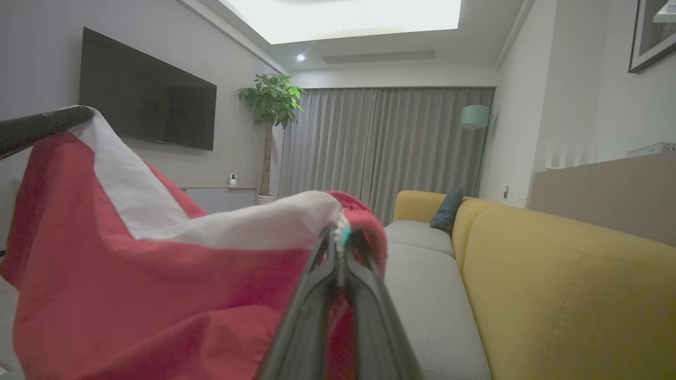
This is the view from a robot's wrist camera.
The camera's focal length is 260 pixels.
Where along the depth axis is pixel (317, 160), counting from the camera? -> 418 centimetres
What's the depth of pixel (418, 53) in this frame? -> 327 centimetres
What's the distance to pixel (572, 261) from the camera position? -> 45 centimetres
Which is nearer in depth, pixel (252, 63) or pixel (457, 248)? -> pixel (457, 248)
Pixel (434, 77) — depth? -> 347 centimetres
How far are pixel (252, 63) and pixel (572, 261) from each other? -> 388 centimetres
